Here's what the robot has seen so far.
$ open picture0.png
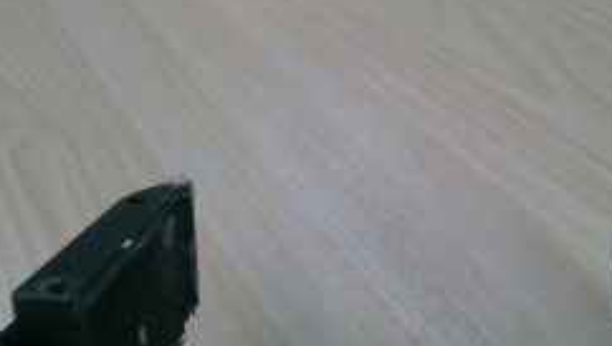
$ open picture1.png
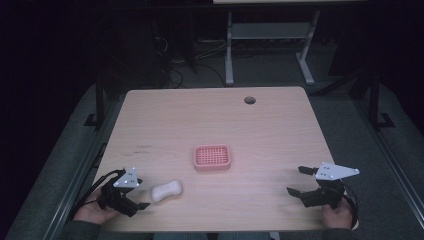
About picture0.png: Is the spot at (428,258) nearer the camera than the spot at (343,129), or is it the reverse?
the spot at (428,258)

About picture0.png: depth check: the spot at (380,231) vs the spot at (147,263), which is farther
the spot at (380,231)

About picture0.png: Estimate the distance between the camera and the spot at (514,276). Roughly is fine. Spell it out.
fifteen centimetres

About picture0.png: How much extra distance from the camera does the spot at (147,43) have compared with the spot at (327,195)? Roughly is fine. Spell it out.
six centimetres

